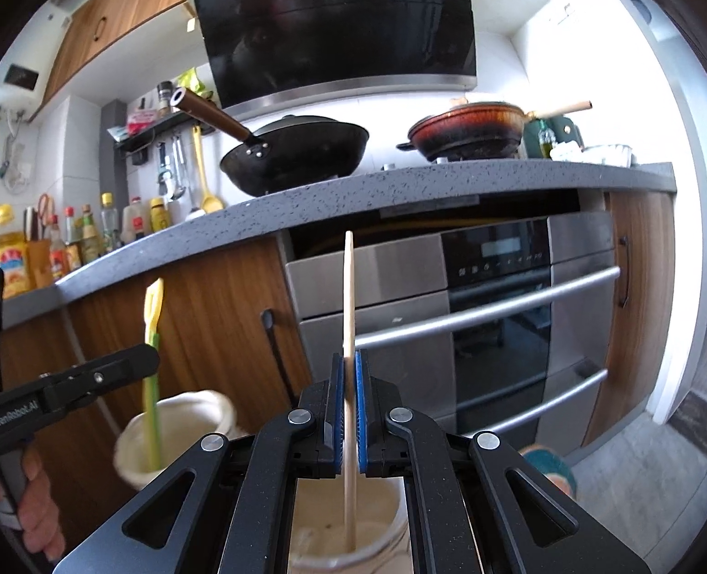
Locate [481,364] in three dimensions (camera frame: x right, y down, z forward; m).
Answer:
(0.197, 0.117, 0.390)

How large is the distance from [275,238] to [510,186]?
31.2cm

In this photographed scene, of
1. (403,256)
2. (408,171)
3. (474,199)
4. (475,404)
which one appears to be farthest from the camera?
(474,199)

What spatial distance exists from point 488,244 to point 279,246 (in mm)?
280

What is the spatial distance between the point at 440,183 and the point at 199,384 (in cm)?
43.7

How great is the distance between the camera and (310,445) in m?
0.070

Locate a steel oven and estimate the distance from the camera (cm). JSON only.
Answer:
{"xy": [510, 310], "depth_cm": 32.6}

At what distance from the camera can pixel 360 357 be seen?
4.47 inches

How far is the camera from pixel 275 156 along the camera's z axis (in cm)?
48.3

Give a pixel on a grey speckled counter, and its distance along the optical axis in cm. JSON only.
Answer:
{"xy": [395, 186], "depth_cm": 30.5}

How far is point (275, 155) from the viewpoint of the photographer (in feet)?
1.579

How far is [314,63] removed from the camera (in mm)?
679

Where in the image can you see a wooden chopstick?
(348, 287)

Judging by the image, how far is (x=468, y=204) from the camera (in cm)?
45.4

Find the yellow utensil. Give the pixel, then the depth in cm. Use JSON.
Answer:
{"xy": [152, 310], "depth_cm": 13.3}

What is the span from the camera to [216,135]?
795 mm

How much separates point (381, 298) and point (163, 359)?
0.346 metres

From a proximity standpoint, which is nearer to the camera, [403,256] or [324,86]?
[403,256]

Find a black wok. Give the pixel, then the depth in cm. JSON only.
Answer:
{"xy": [300, 150], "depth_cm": 49.1}

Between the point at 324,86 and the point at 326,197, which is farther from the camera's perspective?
the point at 324,86

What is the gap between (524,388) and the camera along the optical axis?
408 millimetres

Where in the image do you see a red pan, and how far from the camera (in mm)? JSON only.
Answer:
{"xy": [464, 127], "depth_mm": 506}

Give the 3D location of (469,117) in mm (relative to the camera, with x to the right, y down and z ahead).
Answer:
(250, -364, 487)
